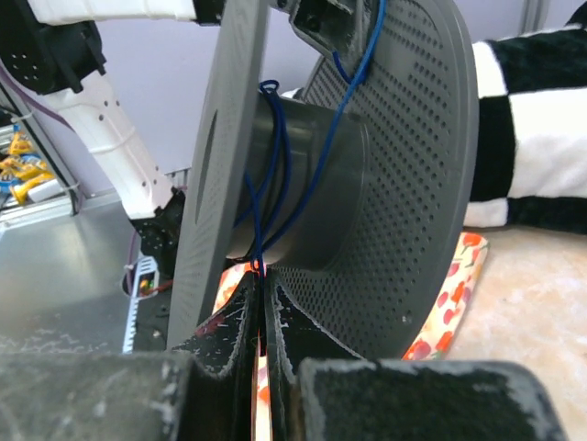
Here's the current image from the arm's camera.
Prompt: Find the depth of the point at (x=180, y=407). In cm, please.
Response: 3.3

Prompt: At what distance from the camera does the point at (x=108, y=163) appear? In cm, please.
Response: 49.9

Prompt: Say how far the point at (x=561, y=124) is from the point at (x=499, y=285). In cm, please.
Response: 22.0

